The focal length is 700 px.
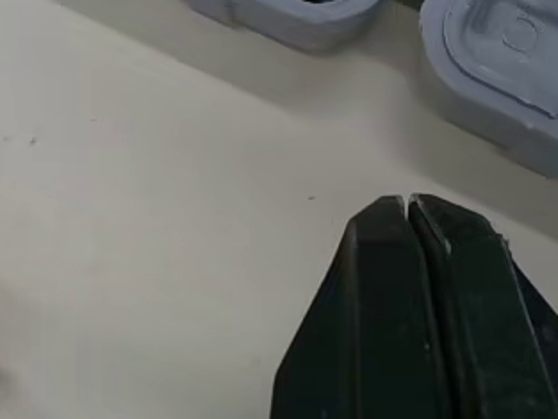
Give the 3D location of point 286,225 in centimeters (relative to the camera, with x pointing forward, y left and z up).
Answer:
(13.9, -0.2, -0.3)

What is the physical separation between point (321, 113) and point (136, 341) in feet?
0.187

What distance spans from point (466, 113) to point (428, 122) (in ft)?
0.042

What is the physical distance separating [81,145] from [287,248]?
1.83 inches

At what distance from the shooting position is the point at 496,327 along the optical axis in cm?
6.5

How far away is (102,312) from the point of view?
13.7cm

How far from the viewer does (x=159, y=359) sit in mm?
135

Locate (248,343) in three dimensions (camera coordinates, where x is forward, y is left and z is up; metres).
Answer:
(0.135, 0.005, -0.025)

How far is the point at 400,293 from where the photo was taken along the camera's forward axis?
71 mm

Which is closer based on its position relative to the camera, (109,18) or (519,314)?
(519,314)

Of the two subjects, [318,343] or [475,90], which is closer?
[318,343]

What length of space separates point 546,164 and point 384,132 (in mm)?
33

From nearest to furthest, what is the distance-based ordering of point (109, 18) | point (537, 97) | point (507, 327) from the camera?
point (507, 327)
point (537, 97)
point (109, 18)

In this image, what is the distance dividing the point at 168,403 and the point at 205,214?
0.035 meters

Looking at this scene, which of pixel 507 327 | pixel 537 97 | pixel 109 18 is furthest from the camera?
pixel 109 18

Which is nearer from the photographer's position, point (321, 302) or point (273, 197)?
point (321, 302)

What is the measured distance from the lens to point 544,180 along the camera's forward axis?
139mm

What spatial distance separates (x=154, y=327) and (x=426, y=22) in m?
0.077

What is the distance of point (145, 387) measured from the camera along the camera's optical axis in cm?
13.4

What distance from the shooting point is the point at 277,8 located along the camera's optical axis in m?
0.130

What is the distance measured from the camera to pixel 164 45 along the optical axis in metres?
0.148

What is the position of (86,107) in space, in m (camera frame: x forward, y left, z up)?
(0.146, 0.039, 0.021)

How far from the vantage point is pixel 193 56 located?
14.8 centimetres
